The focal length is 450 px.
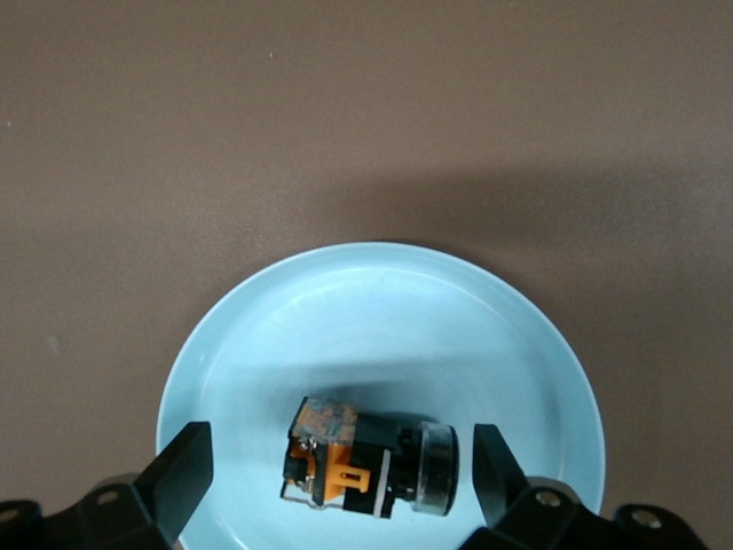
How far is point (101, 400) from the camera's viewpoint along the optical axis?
0.686ft

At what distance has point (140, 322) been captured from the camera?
203 mm

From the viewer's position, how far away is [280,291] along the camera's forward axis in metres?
0.186

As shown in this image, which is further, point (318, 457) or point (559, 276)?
point (559, 276)

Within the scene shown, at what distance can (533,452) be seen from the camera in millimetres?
191

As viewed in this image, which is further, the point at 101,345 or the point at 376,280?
the point at 101,345

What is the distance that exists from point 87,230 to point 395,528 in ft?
0.642

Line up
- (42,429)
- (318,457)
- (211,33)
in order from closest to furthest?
(318,457)
(211,33)
(42,429)

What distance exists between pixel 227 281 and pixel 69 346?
0.084m

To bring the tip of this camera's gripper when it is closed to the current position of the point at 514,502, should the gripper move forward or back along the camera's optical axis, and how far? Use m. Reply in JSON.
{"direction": "back", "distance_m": 0.058}

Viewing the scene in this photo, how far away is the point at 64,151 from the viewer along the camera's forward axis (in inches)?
7.75

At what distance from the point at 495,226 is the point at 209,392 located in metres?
0.144

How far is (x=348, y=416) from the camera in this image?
0.183 meters

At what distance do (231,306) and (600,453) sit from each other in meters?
0.159

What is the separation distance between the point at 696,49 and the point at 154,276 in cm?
24.5

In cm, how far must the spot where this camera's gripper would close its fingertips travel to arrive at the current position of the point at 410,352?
5.0

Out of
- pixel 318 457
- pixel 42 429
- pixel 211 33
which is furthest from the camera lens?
pixel 42 429

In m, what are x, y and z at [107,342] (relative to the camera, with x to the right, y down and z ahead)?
(-0.123, 0.029, 0.206)

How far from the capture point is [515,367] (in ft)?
0.610

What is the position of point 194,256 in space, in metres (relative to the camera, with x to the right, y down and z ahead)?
(-0.079, -0.011, 0.198)

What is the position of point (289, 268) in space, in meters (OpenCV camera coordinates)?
(-0.032, -0.004, 0.178)

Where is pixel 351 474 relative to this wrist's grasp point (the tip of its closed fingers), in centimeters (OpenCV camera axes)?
(0.3, 1.2, 0.4)

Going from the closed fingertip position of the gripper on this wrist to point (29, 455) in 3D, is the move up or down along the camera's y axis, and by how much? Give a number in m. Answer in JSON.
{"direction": "down", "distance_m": 0.024}

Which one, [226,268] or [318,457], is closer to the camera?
[318,457]

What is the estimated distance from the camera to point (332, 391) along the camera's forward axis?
197mm

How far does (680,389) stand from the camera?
0.189m
